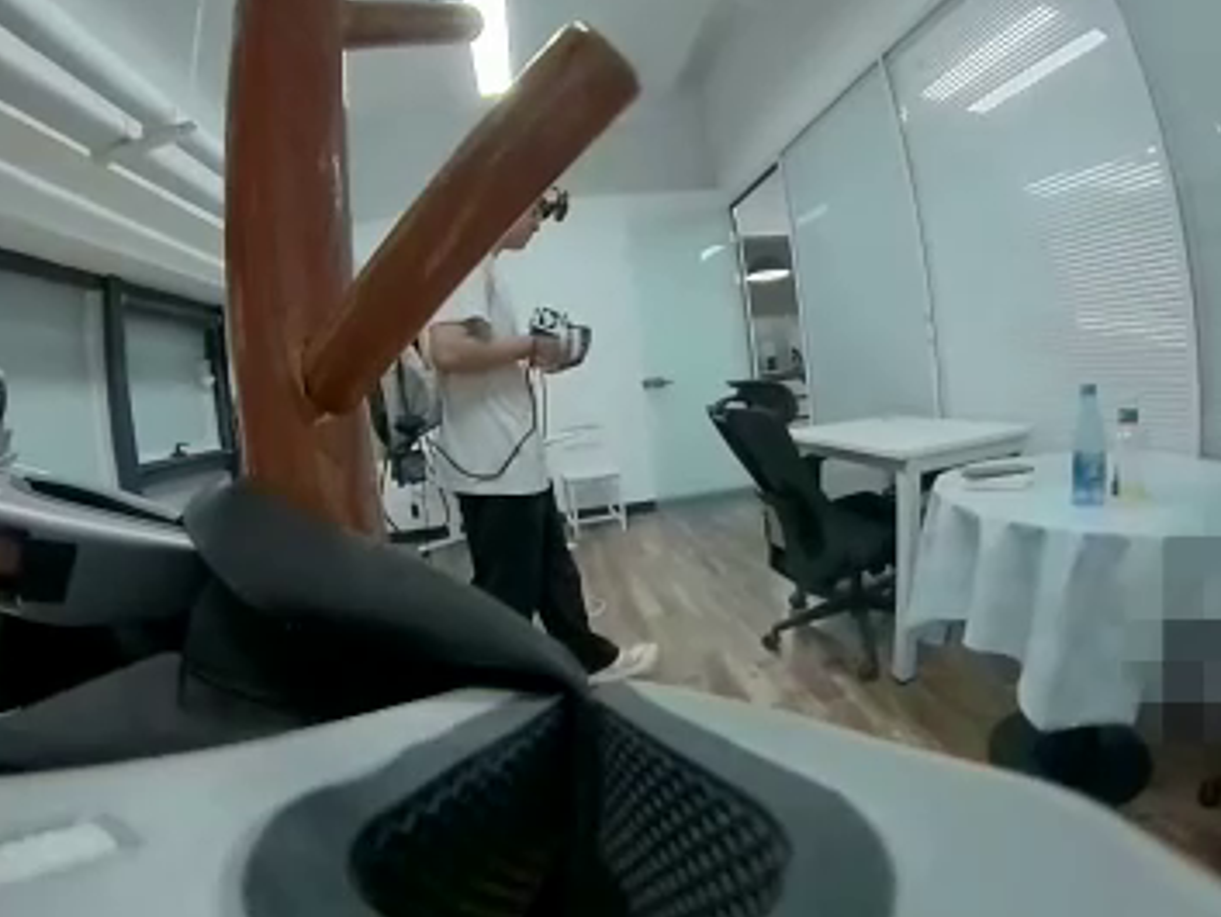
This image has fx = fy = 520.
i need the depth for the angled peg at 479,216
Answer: 9.2 centimeters
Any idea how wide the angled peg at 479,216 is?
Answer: 1.6 centimeters
